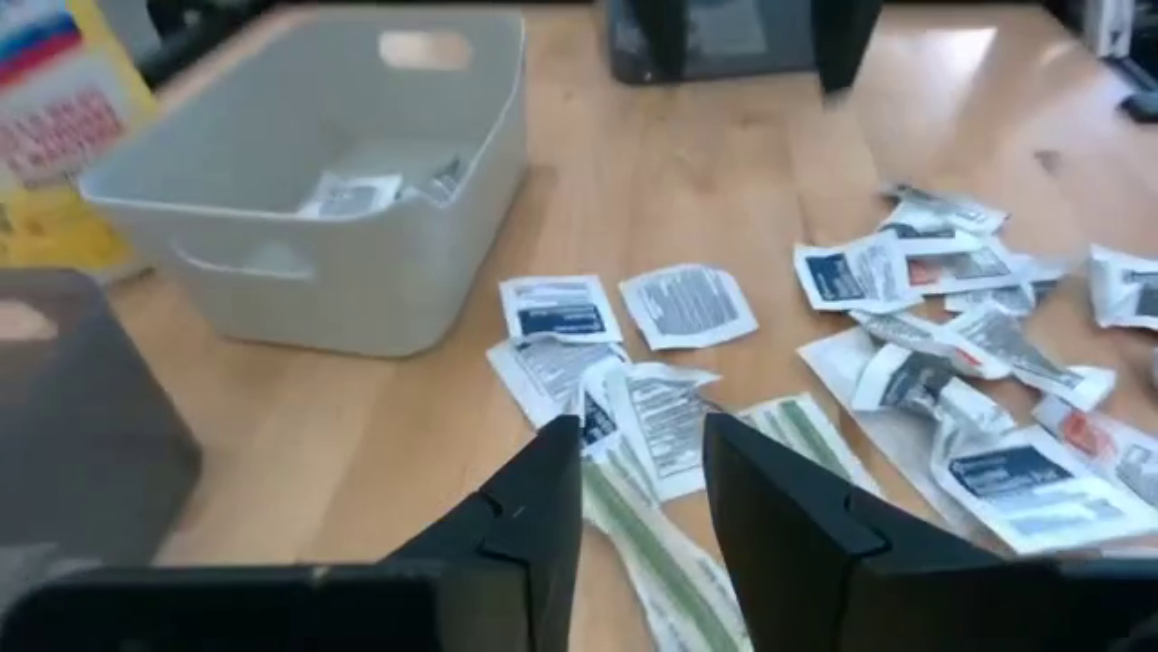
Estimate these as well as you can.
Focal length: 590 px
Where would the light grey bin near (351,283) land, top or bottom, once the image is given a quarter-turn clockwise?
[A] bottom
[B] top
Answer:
B
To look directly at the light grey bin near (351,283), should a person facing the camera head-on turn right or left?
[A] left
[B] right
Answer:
B
